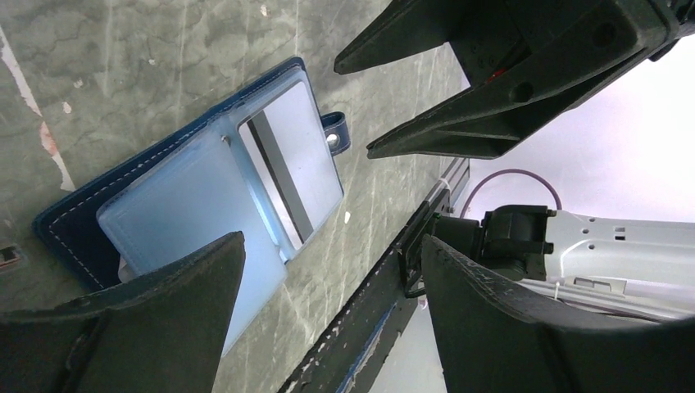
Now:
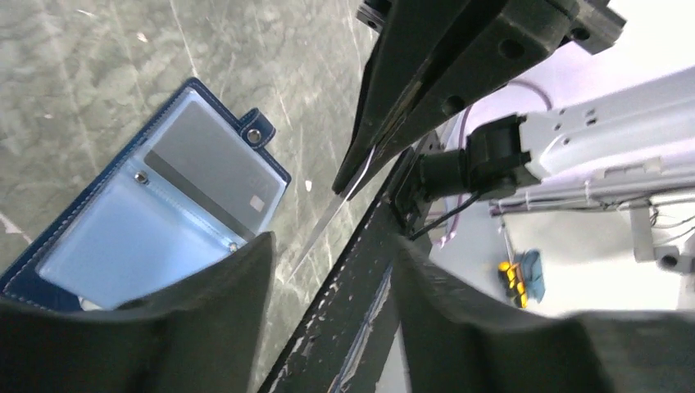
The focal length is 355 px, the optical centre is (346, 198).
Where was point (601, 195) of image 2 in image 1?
[567, 300]
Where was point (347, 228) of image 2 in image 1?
[363, 270]
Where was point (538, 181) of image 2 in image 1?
[542, 276]
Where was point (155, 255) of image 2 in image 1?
hidden
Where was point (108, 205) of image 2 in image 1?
[183, 190]
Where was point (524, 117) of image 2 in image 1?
[554, 212]
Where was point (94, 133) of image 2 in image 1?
[188, 97]
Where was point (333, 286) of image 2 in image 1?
[335, 330]
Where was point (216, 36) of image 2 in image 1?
[322, 36]
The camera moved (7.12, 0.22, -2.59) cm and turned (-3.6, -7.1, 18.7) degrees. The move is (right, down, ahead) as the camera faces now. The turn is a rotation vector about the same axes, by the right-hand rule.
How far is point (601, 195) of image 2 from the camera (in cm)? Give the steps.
In image 1: (567, 300)
Lens distortion: small
Corrected for the turn = (567, 300) rotated by (3.6, 7.1, -18.7) degrees = (650, 196)
Disparity in x = 650 - 601 = 49 px
Pixels from centre = 650 - 346 = 304 px
Depth = (focal length × move right - pixels from centre × move ahead) / disparity = (355 × 7.12 - 304 × (-2.59)) / 49 = (2527.6 - (-787.36)) / 49 = 3314.96 / 49 = 67.7 cm
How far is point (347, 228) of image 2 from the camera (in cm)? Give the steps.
In image 1: (363, 270)
Lens distortion: small
Corrected for the turn = (363, 270) rotated by (3.6, 7.1, -18.7) degrees = (425, 232)
Disparity in x = 425 - 347 = 78 px
Pixels from centre = 425 - 346 = 79 px
Depth = (focal length × move right - pixels from centre × move ahead) / disparity = (355 × 7.12 - 79 × (-2.59)) / 78 = (2527.6 - (-204.61)) / 78 = 2732.21 / 78 = 35.0 cm
